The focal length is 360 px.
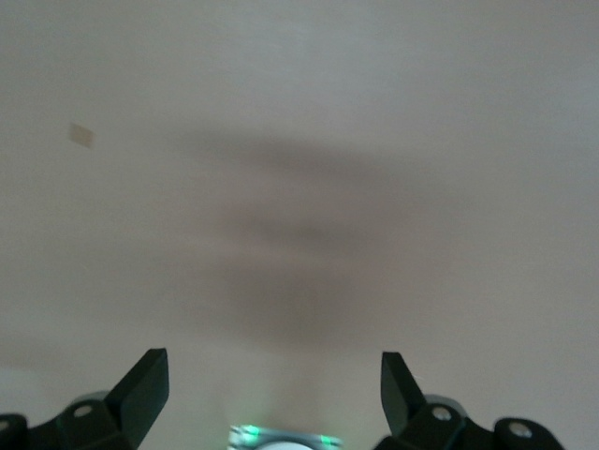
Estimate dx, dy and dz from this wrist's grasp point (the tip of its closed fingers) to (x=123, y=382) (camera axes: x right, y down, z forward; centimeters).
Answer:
(-5.0, -0.7, -4.1)

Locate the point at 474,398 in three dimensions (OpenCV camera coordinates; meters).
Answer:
(0.303, 0.301, 0.628)

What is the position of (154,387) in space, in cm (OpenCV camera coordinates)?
(-5.6, 6.1, 13.7)

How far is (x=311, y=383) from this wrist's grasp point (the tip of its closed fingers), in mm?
497

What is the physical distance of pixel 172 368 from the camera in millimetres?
602

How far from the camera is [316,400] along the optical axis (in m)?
0.628

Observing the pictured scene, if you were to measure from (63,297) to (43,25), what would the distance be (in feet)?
1.230

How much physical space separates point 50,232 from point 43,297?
4.50 inches

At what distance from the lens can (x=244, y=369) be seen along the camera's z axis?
0.604 metres

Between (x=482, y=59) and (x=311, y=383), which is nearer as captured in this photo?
(x=482, y=59)

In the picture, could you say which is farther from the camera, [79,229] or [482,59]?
[79,229]

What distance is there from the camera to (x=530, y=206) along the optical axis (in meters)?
0.506

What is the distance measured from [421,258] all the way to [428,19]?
0.312 m

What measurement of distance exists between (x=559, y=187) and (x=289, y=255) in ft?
1.271

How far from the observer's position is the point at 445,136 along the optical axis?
1.546ft

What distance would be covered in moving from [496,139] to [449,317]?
0.276 m

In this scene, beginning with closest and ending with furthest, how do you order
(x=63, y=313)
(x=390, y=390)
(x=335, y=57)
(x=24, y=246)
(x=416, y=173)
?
(x=390, y=390), (x=335, y=57), (x=416, y=173), (x=24, y=246), (x=63, y=313)

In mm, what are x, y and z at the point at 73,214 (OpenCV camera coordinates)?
(-322, -17, 506)

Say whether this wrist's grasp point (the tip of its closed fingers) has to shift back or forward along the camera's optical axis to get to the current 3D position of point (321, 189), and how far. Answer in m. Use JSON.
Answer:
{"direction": "forward", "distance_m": 0.332}

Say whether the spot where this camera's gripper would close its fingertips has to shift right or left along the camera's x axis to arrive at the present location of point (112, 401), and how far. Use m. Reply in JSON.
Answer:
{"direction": "left", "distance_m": 0.049}

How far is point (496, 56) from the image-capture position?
1.437 feet

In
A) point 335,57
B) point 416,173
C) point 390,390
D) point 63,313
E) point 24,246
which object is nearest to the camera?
point 390,390

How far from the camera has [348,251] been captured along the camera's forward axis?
529 mm

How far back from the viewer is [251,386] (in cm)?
61.6

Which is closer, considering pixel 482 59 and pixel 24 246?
pixel 482 59

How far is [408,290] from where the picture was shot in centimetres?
55.1

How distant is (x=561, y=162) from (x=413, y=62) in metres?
0.246
